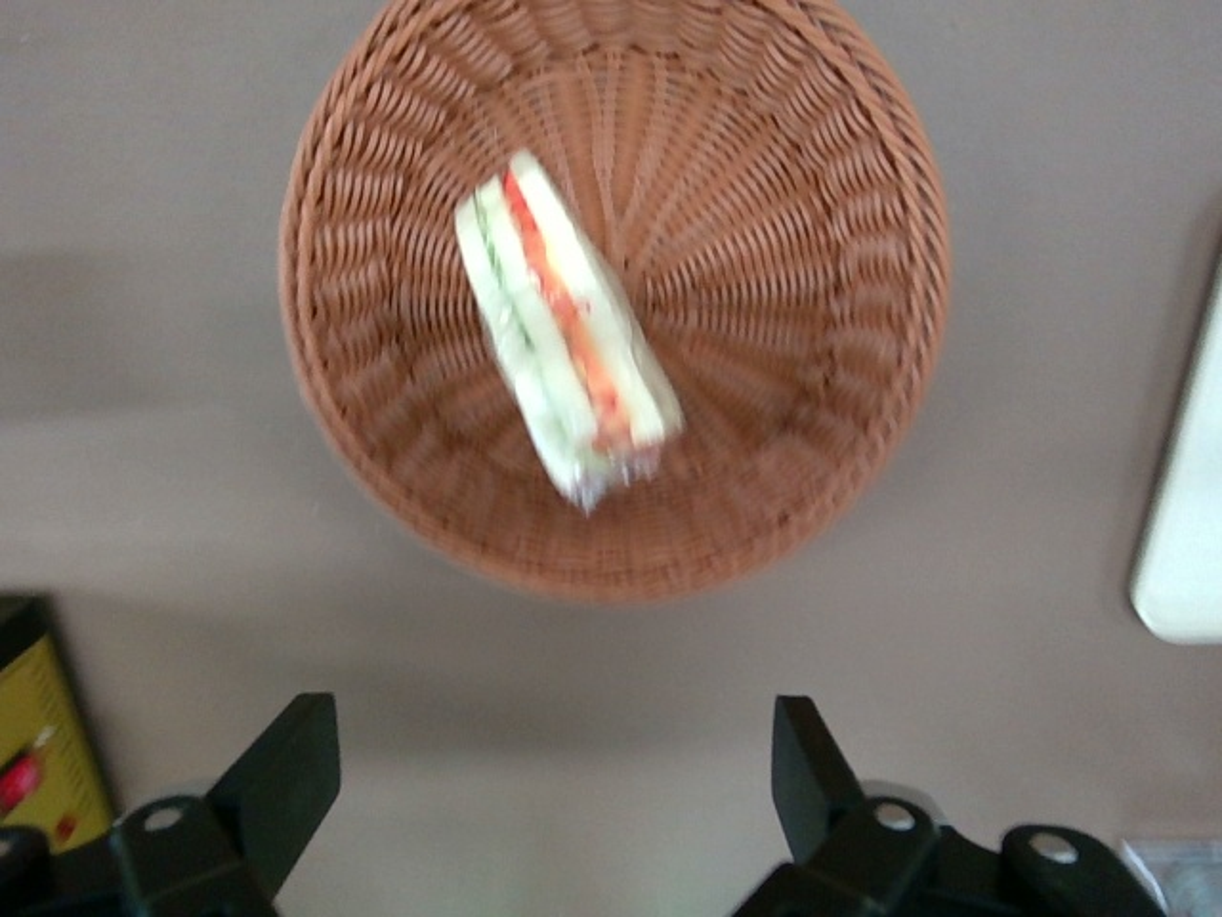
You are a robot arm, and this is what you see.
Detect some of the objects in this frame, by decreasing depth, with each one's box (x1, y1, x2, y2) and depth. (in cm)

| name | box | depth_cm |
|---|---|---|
| yellow black box | [0, 596, 115, 852] | 44.1 |
| brown wicker basket | [281, 0, 949, 602] | 34.9 |
| wrapped sandwich | [456, 151, 682, 512] | 28.1 |

